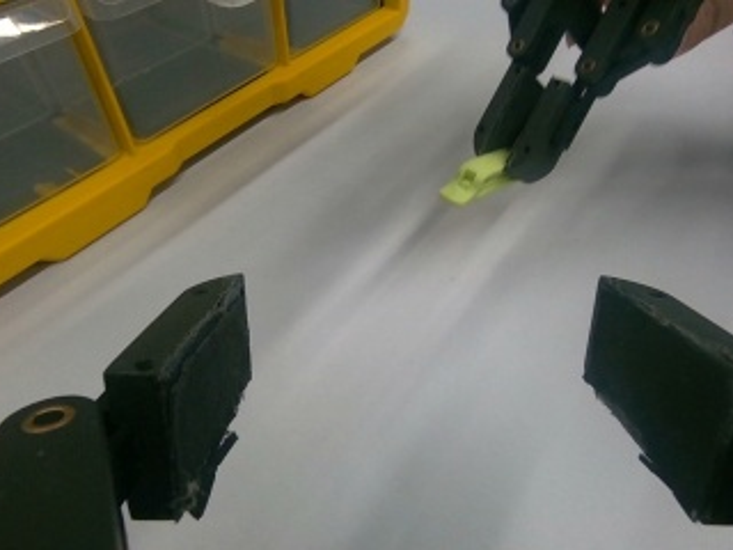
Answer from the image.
what's the real distance the spot at [35, 182] to the spot at [411, 505]
Measure in inches. Answer in a sentence. In the real scene, the spot at [35, 182] and the spot at [411, 505] are separated by 8.8 inches, point to point.
Between the spot at [564, 317] and the spot at [360, 209], which is further from where the shot was taken? Answer in a sentence. Comparing the spot at [360, 209] with the spot at [564, 317], the object at greater depth is the spot at [360, 209].
how far away is the spot at [603, 450] from the camera in this shot
Measure in inches. Answer in a sentence. Relative to the camera, the spot at [603, 450] sits at a depth of 7.5 inches.
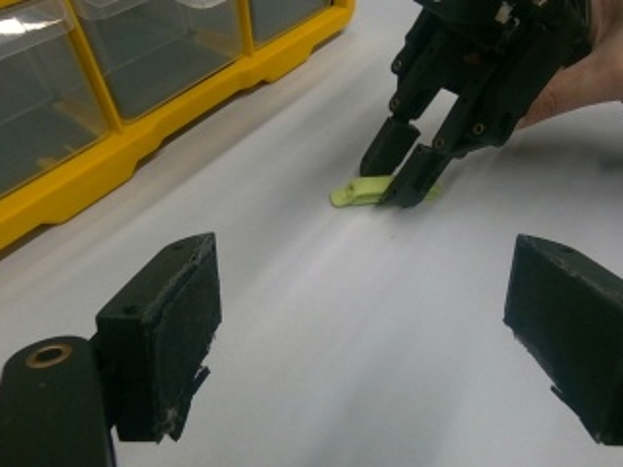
what's the real distance the spot at [224, 53] to the spot at [460, 39]
Measure in inches. Answer in a sentence. In the real scene, the spot at [224, 53] and the spot at [460, 39] are separated by 6.8 inches, point to point.
Between the spot at [304, 360] and the spot at [620, 394], which is further from where the shot was taken? Answer in a sentence. Comparing the spot at [620, 394] with the spot at [304, 360], the object at greater depth is the spot at [304, 360].
how far away is the spot at [460, 39] from the camera in this shot
Measure in inches. Answer in a sentence. Relative to the camera, the spot at [460, 39] sits at a depth of 8.5 inches.
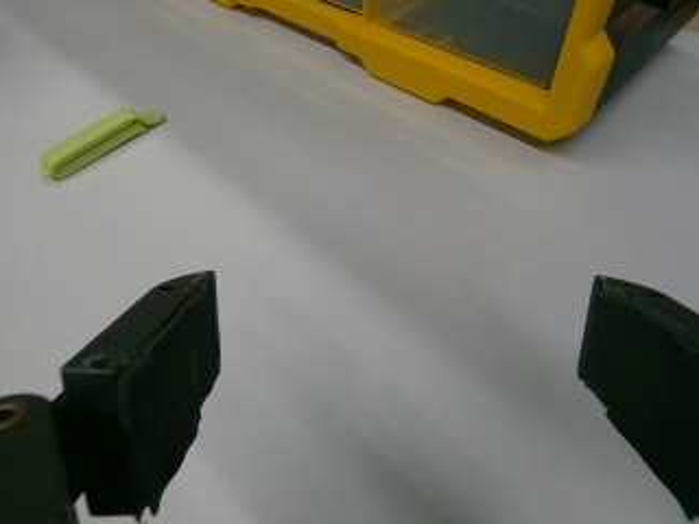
what's the real distance the spot at [641, 110] to the spot at [684, 29]
Measure in inches. Answer in a sentence. In the real scene, the spot at [641, 110] and the spot at [684, 29] are separated by 3.9 inches, point to point.
Between the spot at [684, 29] and the spot at [304, 287], which is further from where the shot was taken? Answer in a sentence. Comparing the spot at [304, 287] with the spot at [684, 29], the object at greater depth is the spot at [684, 29].
how far away is the spot at [641, 110] from the camera in this shot
Measure in inches. Answer in a sentence. Relative to the camera, the spot at [641, 110] sits at a depth of 9.8 inches.
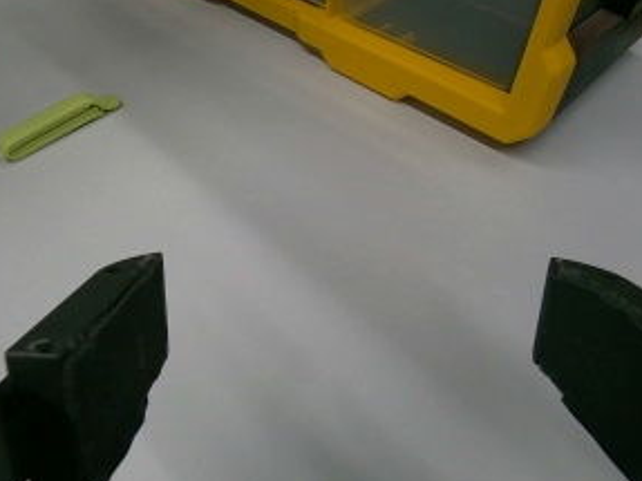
what's the real distance the spot at [515, 59] to the spot at [30, 408]
Measure in inches. Answer in a sentence. In the real scene, the spot at [515, 59] and the spot at [30, 408] are separated by 9.0 inches, point to point.
Between the spot at [383, 177] and the spot at [256, 430], which is further from where the shot was taken? Answer in a sentence. Comparing the spot at [256, 430] with the spot at [383, 177], the object at greater depth is the spot at [383, 177].
how far away is the spot at [305, 464] from the camera in this shot
Measure in inches. Answer in a sentence. Relative to the camera, the spot at [305, 464] sits at a depth of 5.9 inches.
